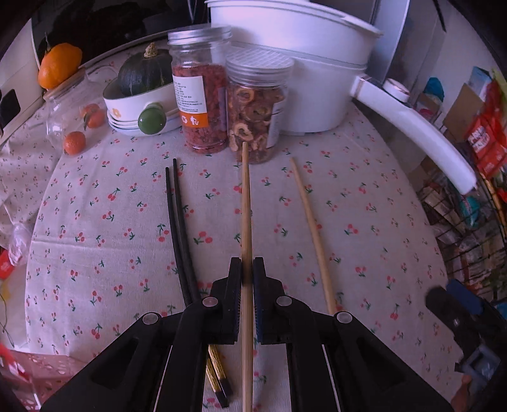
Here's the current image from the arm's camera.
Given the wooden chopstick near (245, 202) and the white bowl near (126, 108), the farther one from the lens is the white bowl.
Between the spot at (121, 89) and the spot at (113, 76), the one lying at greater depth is the spot at (113, 76).
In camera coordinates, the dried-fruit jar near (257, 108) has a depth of 15.5 cm.
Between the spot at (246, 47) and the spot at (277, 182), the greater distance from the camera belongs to the spot at (277, 182).
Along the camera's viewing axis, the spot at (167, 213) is 18.5 cm out.
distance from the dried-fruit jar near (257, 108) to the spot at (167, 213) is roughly 13.3 cm
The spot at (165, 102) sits 18.7 cm from the camera.
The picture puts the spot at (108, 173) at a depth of 20.5 cm.
